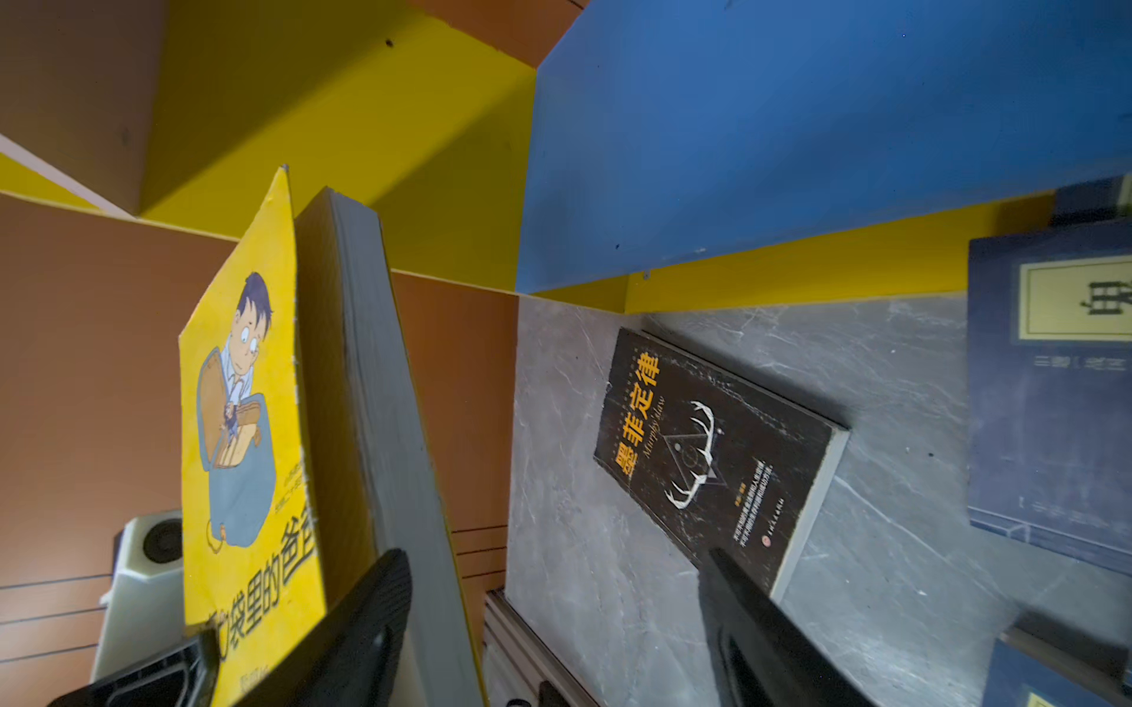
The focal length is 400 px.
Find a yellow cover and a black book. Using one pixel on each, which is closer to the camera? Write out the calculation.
Yellow cover: at (253, 575), depth ≈ 14.1 cm
Black book: at (725, 458), depth ≈ 30.5 cm
Depths: 14.1 < 30.5
Closer: yellow cover
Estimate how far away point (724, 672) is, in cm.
8.2
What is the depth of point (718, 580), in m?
0.084
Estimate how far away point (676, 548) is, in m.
0.356
